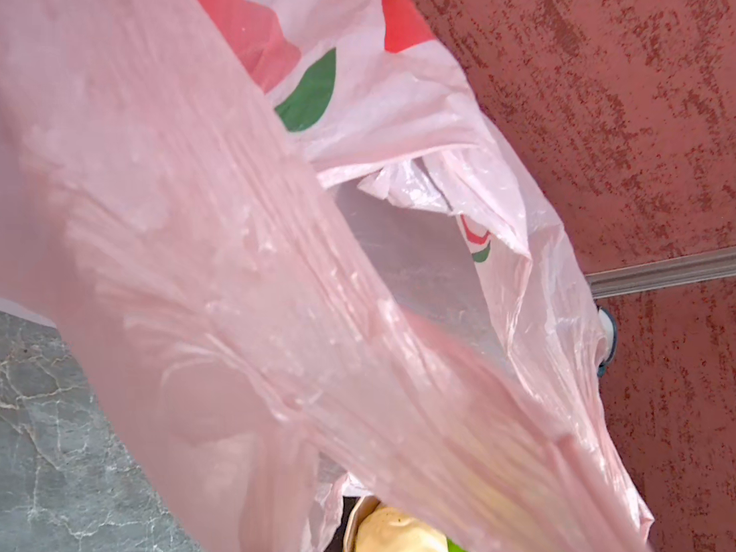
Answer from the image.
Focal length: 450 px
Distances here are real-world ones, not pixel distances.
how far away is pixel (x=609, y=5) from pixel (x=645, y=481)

65 centimeters

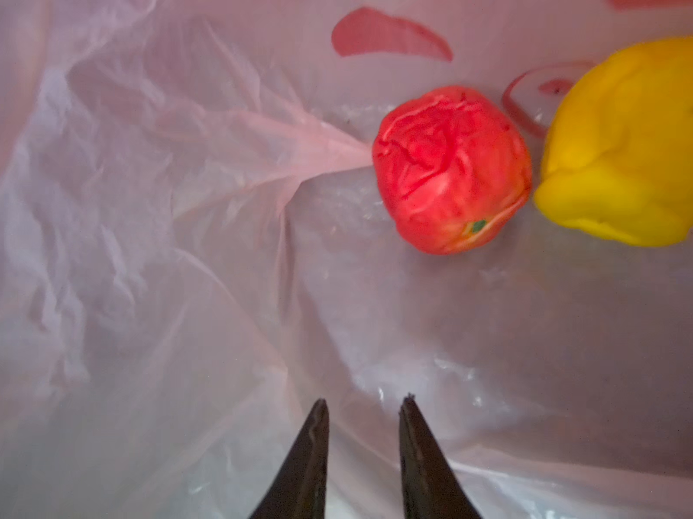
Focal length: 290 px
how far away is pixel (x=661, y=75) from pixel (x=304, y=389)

21 centimeters

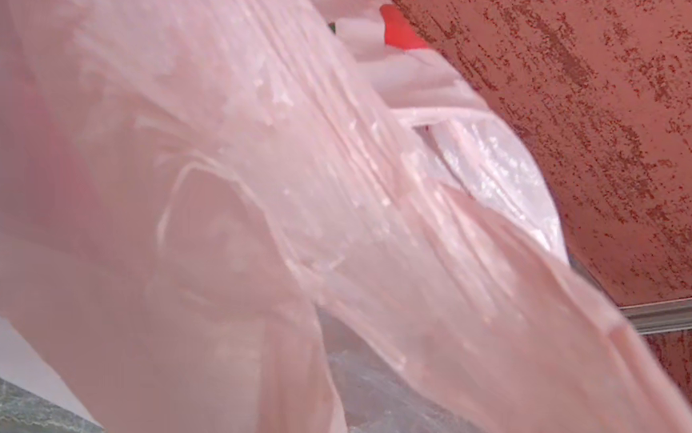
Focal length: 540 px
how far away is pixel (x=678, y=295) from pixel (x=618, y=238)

19 centimeters

